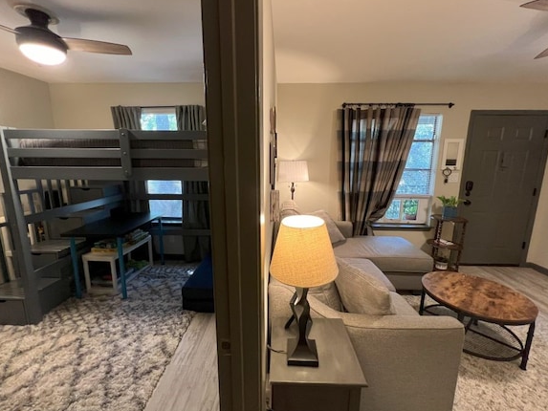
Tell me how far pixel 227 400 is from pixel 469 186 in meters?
3.84

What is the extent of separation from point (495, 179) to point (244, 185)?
4030mm

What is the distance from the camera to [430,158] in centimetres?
342

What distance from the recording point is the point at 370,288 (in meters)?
1.41

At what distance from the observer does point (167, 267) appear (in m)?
3.50

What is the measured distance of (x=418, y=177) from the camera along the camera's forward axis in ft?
11.4

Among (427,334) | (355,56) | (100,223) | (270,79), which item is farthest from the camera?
(100,223)

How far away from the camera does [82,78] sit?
3.16 m

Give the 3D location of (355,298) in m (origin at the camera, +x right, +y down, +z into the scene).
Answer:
(0.48, 0.55, 1.49)

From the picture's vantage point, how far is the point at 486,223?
3.46m

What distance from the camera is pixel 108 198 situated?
10.3 ft

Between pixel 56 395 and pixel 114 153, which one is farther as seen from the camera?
pixel 114 153

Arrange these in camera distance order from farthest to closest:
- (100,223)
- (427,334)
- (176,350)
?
(100,223) → (176,350) → (427,334)

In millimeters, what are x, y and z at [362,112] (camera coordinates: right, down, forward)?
(1139, -1197, 3188)

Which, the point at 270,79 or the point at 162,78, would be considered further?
the point at 162,78

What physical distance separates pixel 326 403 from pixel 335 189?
2703 mm

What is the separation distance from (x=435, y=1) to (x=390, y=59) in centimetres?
93

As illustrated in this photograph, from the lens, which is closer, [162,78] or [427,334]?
[427,334]

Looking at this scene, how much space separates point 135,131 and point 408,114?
3.13m

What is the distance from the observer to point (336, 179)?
136 inches

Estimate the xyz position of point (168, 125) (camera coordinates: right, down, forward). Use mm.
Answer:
(-1455, -1107, 3437)

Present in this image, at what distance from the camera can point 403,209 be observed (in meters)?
3.58

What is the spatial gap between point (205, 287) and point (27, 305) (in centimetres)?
159
